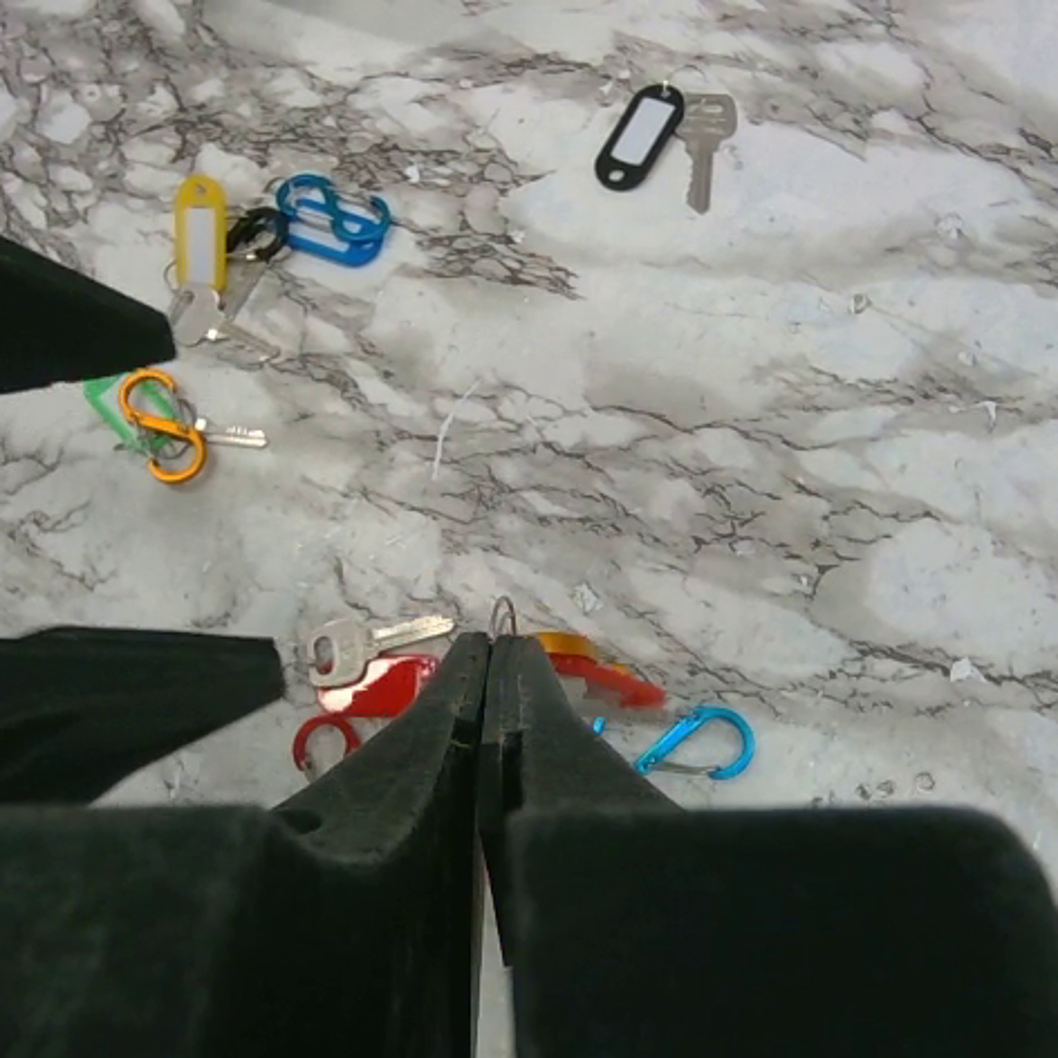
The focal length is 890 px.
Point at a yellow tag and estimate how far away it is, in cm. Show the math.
Location: (200, 207)
Edges: (200, 175), (200, 283)
Span in the image = 283 - 175 = 108 px
Actual span ≈ 4.2 cm
Depth = focal length · actual span / span in the image = 890 · 4.2 / 108 = 34.6 cm
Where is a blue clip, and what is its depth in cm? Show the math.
Location: (702, 716)
Edges: (655, 743), (754, 743)
Span in the image = 754 - 655 = 99 px
Actual span ≈ 3.1 cm
Depth = focal length · actual span / span in the image = 890 · 3.1 / 99 = 27.9 cm
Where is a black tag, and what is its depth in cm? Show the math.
Location: (633, 146)
Edges: (608, 188), (671, 87)
Span in the image = √((671 - 608)² + (188 - 87)²) = 119 px
Actual span ≈ 4.9 cm
Depth = focal length · actual span / span in the image = 890 · 4.9 / 119 = 36.6 cm
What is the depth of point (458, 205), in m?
0.354
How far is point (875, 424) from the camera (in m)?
0.304
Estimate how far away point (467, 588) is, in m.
0.311
